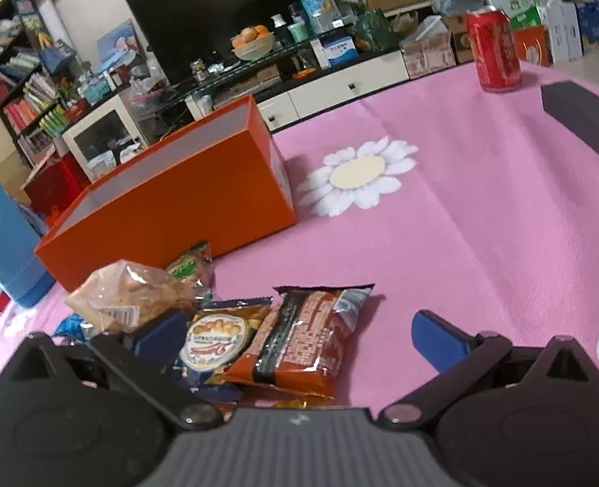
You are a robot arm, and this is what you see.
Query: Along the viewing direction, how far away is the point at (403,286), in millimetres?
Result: 215 mm.
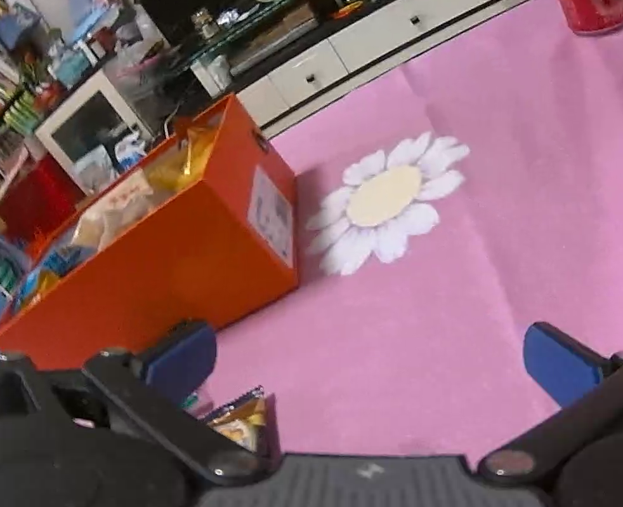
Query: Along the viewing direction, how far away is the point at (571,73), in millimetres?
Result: 307 mm.
